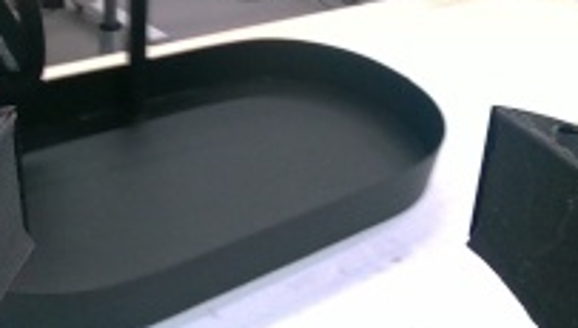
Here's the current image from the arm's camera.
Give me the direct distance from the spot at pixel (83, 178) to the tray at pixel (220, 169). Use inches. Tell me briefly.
Looks like 2.9 inches.
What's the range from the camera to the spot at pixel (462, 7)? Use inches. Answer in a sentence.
It's roughly 26.4 inches from the lens.
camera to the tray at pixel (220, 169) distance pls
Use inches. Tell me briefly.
13.2 inches.
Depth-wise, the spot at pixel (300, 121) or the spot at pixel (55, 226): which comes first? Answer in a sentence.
The spot at pixel (55, 226) is the nearer one.
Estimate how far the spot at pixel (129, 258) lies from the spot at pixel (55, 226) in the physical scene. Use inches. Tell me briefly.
Roughly 1.6 inches.
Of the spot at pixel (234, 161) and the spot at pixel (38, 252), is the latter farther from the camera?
no
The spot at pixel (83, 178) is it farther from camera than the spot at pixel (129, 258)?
yes
